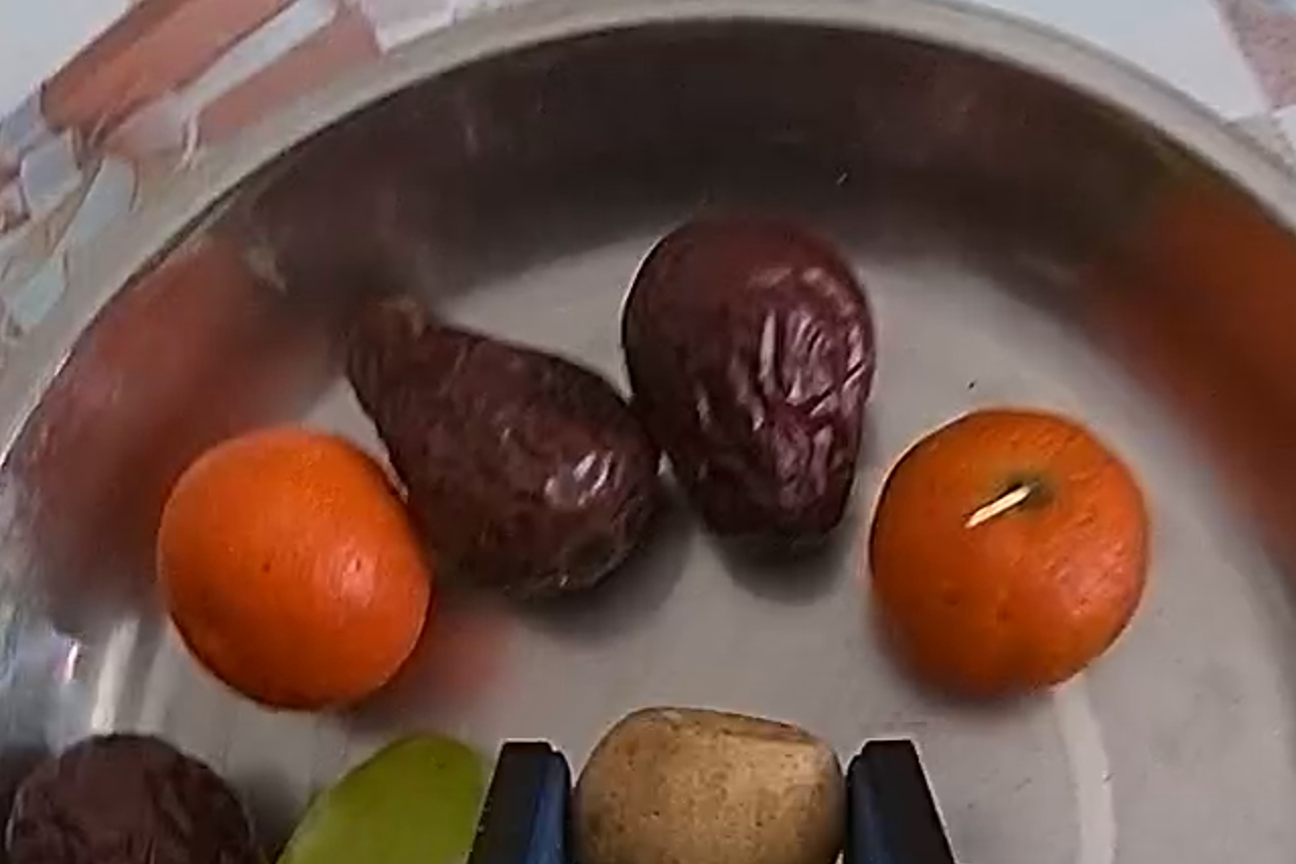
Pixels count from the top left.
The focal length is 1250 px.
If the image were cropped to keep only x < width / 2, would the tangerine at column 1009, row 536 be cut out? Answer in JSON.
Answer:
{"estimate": "yes"}
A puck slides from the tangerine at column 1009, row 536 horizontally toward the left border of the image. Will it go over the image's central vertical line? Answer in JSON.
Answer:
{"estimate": "yes"}
